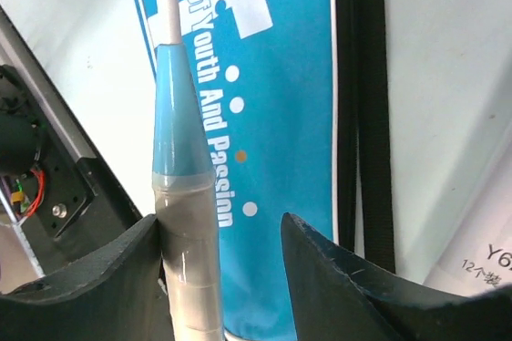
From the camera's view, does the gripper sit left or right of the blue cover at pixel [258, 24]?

Left.

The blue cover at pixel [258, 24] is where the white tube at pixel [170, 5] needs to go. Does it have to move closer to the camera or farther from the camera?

Farther.

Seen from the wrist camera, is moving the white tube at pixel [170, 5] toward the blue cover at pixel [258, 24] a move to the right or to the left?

Right.

